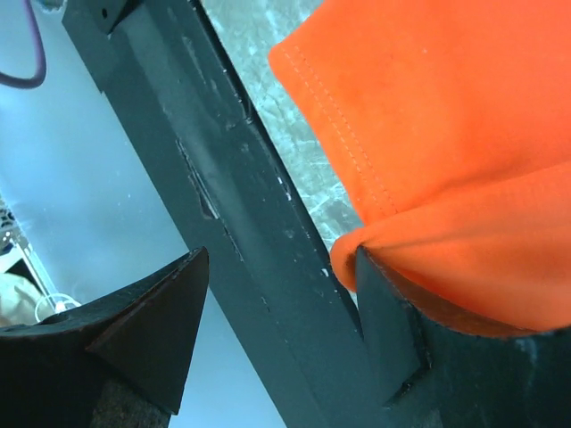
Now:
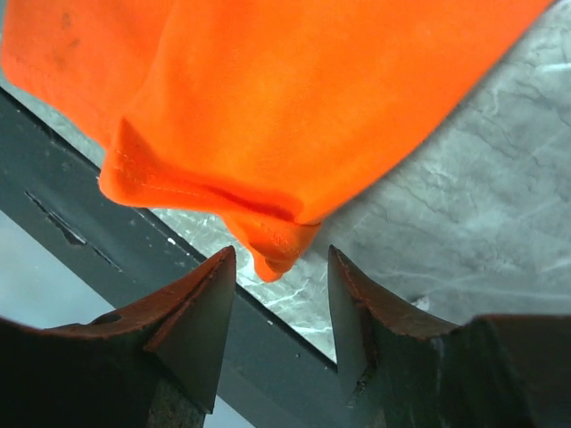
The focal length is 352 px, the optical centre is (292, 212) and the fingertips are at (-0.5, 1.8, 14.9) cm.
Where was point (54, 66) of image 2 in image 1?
[343, 90]
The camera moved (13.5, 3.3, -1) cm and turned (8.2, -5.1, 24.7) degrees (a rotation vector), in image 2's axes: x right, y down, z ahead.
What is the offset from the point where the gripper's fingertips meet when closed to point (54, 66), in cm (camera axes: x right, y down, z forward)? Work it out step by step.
Same point in image 1: (343, 90)
Lens distortion: small
Without the rotation = (343, 90) rotated by (-8.2, 5.1, -24.7) degrees = (328, 126)
Parallax in x = 328 − 54 = 274 px
Pixels from centre = 328 − 292 = 36 px
Depth = (focal length × move right − pixels from centre × move ahead) / parallax = (352 × 13.5 − 36 × (-1)) / 274 = (4752 − (-36)) / 274 = 4788 / 274 = 17.5 cm
Right of the camera ≈ -12.0 cm
Down from the camera ≈ -7.4 cm
Offset = (right, down, depth) − fingertips = (-12.0, -7.4, 17.5) − (-0.5, 1.8, 14.9) = (-11.5, -9.2, 2.6) cm
If I closed now, would that point be between the fingertips? no
